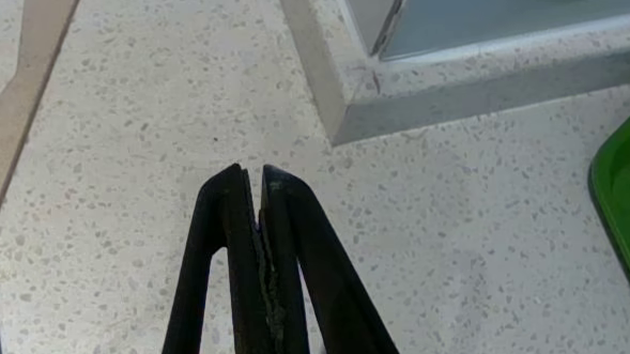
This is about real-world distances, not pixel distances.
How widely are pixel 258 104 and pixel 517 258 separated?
133mm

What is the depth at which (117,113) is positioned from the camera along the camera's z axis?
12.36 inches

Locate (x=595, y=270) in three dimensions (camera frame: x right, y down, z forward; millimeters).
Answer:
(118, 41, 322)

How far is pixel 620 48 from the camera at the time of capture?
31.9 centimetres

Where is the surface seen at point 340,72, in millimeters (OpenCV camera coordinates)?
(9, -42, 288)

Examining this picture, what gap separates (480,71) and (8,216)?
0.686 feet

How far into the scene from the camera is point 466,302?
0.305 meters

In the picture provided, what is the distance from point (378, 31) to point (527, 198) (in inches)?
4.32

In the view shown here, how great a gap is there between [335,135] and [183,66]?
80mm

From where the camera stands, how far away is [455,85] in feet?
0.985

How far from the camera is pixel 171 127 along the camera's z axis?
1.033 feet

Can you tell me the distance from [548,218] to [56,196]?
218 millimetres

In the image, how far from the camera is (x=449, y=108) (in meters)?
0.324

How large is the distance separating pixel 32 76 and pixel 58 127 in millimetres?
31

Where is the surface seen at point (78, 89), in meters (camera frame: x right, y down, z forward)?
(-0.112, -0.042, 0.316)

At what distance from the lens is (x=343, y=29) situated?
0.292m

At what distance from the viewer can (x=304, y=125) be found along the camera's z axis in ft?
1.068

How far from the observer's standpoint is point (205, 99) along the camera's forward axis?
1.060 feet
